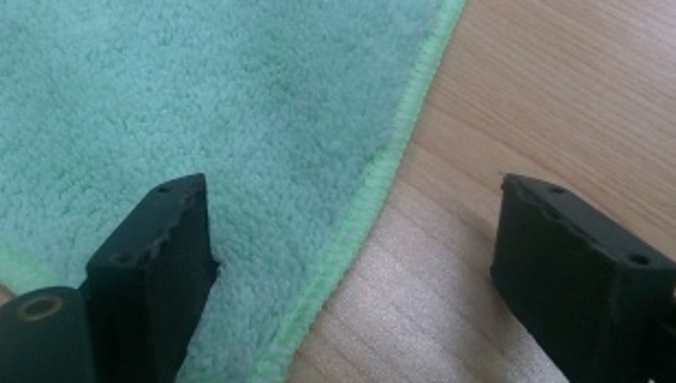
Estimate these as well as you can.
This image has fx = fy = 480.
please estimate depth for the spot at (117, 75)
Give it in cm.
13 cm
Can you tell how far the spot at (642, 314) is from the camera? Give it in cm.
7 cm
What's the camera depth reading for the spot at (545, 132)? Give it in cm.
13 cm
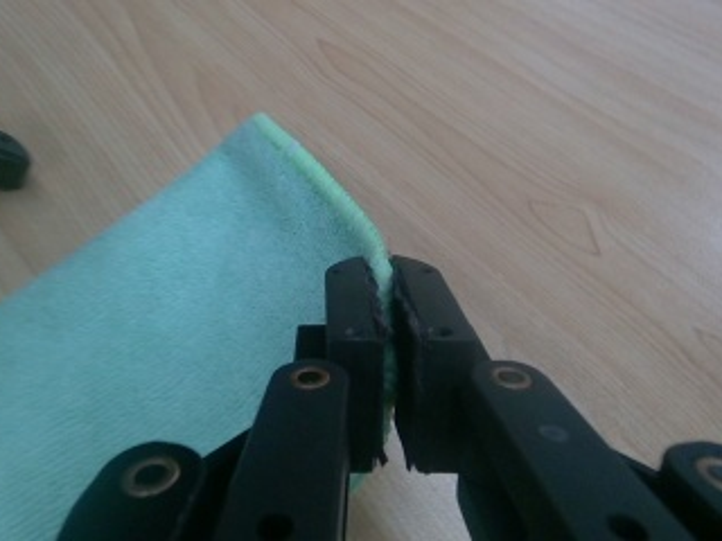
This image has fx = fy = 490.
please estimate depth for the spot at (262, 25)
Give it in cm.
24 cm
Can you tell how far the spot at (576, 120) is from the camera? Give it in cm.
21 cm
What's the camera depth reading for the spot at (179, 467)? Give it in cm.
6 cm
